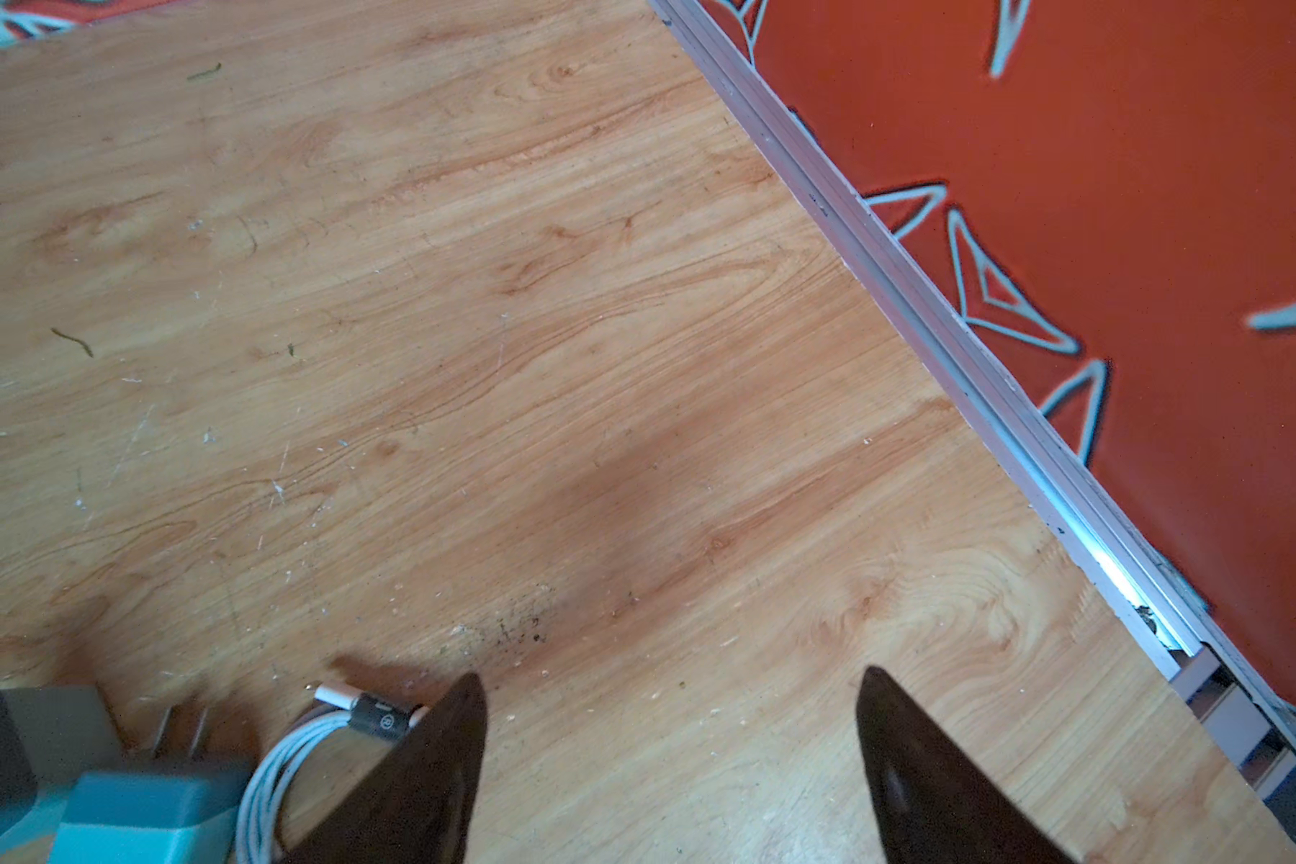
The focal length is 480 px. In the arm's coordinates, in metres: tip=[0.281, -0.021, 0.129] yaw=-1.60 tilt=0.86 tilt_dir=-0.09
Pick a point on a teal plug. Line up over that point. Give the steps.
Teal plug: at (151, 811)
Going straight down, the gripper lands at: (660, 666)
Gap right in the picture ≈ -0.163 m
Gap up in the picture ≈ -0.039 m
Picture right, in the arm's axes = (cos(yaw), sin(yaw)) = (cos(-1.60), sin(-1.60)) = (-0.029, -1.000)
Picture up, in the arm's axes = (-sin(yaw), cos(yaw)) = (1.000, -0.029)
Move = gap right * picture right + gap up * picture up = -0.163 * (-0.029, -1.000) + (-0.039) * (1.000, -0.029) = (-0.034, 0.164) m
Goal = tip + move = (0.281, -0.021) + (-0.034, 0.164) = (0.247, 0.143) m
Length of the move = sqrt((-0.034)^2 + 0.164^2) = 0.167 m
Lined up already (within 0.02 m)? 0.167 >= 0.02, so no
